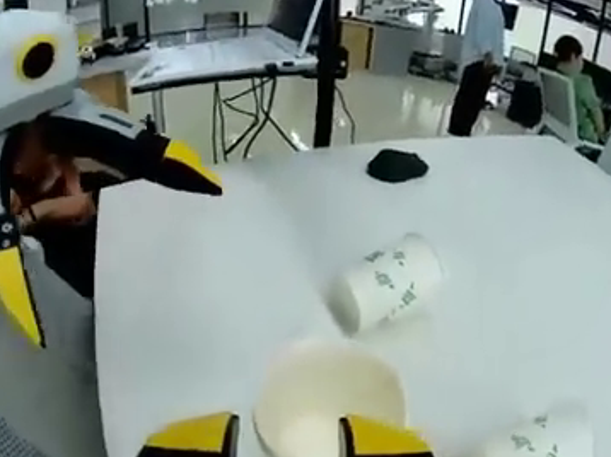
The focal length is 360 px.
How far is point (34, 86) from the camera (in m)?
0.155
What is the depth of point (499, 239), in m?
0.423
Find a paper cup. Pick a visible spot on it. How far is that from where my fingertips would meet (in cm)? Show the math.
Where the fingertips would meet: pixel (315, 393), depth ≈ 12.8 cm
Paper cup: pixel (398, 275), depth ≈ 28.2 cm
Ahead = object depth − fingertip depth = 28.2 − 12.8 = 15.4 cm
Right of the fingertips ≈ 8.0 cm
Down from the fingertips ≈ -3.2 cm
Straight-line distance = √(ahead² + right² + down²) = √(15.4² + 8.0² + (-3.2)²) = 17.6 cm
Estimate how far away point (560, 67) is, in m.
1.434
